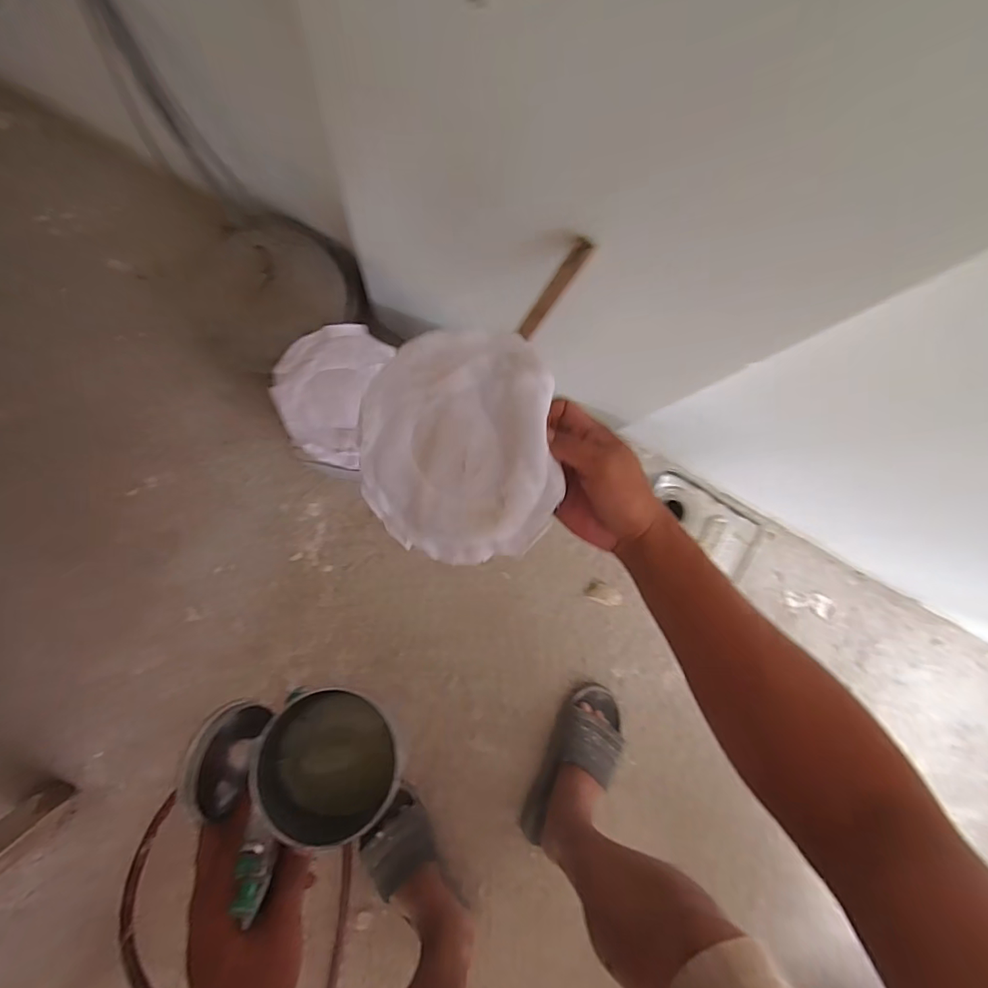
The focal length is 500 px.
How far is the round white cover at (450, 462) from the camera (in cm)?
38.3
